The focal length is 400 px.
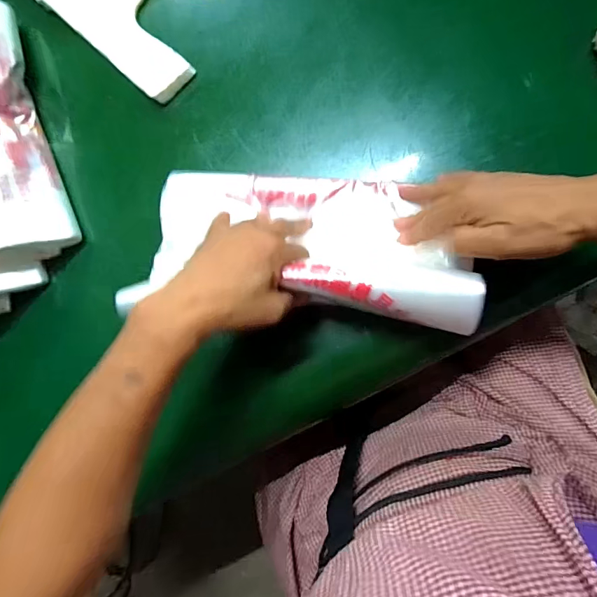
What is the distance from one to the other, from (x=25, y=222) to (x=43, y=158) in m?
0.079

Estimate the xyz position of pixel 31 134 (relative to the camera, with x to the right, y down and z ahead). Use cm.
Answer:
(-28.4, -17.9, 44.4)

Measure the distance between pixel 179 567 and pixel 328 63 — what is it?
1213 millimetres

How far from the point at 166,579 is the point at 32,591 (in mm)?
1031

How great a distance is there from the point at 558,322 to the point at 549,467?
0.166 meters

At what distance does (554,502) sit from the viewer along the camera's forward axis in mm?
241

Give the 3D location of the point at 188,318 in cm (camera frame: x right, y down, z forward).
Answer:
(-7.0, 1.2, 27.0)

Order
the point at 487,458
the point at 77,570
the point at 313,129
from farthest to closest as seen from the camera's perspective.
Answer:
the point at 313,129 → the point at 487,458 → the point at 77,570

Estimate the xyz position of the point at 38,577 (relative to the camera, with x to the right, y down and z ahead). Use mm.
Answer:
(-139, 150, 238)

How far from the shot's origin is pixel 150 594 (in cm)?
107.3

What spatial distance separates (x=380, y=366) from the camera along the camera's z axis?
38.9 centimetres

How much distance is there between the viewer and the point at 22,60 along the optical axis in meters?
0.456

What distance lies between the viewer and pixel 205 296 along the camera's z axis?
10.89 inches

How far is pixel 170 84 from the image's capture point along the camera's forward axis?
421 millimetres

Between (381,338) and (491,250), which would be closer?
(491,250)

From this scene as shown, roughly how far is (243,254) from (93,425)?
0.458 feet

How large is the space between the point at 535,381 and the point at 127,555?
1.146 m

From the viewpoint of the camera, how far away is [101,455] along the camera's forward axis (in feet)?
0.817

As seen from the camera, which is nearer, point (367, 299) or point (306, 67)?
point (367, 299)

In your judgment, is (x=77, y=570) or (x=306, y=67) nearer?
(x=77, y=570)

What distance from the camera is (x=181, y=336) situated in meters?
0.267

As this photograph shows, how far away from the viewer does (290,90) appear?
40.8cm

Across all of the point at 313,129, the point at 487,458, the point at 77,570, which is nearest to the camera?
the point at 77,570
